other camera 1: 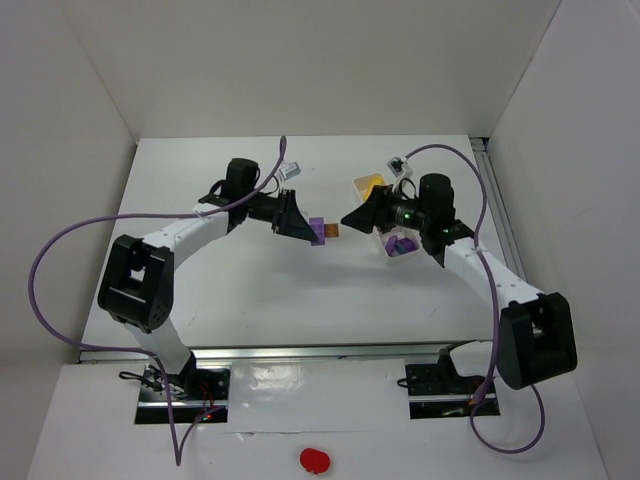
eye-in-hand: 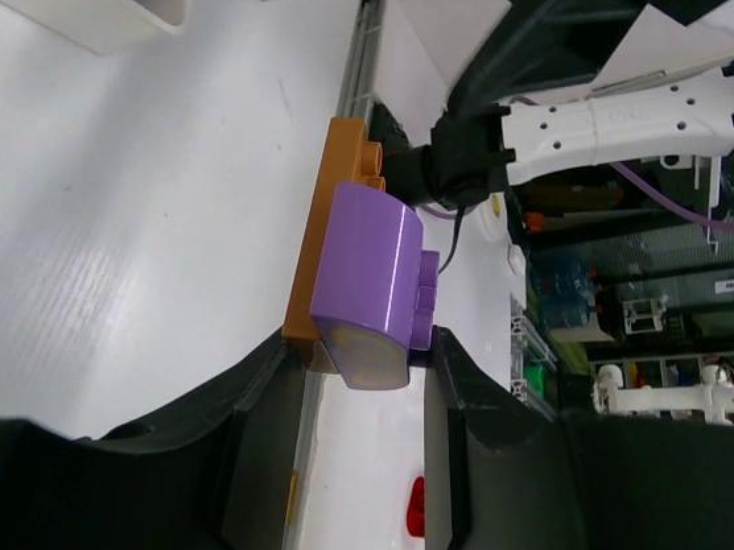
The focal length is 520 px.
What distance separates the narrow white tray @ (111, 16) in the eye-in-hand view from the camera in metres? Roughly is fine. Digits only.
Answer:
0.27
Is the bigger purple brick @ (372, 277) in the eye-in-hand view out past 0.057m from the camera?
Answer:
yes
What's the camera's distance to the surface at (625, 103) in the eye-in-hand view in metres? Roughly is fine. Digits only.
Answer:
0.45
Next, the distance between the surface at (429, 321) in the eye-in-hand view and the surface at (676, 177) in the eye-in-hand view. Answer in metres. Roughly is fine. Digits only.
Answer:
0.75
